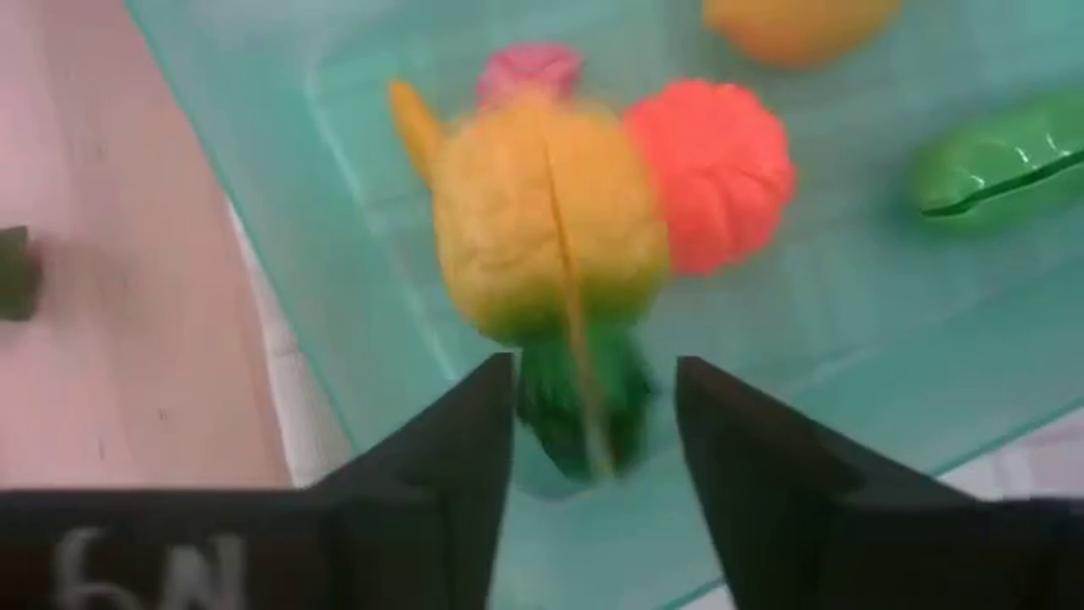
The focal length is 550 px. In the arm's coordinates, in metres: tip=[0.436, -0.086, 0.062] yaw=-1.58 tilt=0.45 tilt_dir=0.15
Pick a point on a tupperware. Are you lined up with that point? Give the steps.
Tupperware: pixel (905, 327)
Going straight down, the gripper lands at: (591, 385)
Gap right in the picture ~ 0.097 m
Gap up in the picture ~ 0.016 m
Picture right, in the arm's axes = (cos(yaw), sin(yaw)) = (cos(-1.58), sin(-1.58)) = (-0.009, -1.000)
Picture up, in the arm's axes = (-sin(yaw), cos(yaw)) = (1.000, -0.009)
Move = gap right * picture right + gap up * picture up = 0.097 * (-0.009, -1.000) + 0.016 * (1.000, -0.009) = (0.015, -0.097) m
Target = tip + move = (0.436, -0.086) + (0.015, -0.097) = (0.451, -0.183) m
Distance to move = sqrt(0.015**2 + (-0.097)**2) = 0.098 m
Lined up (within 0.02 m)? 0.098 >= 0.02, so no
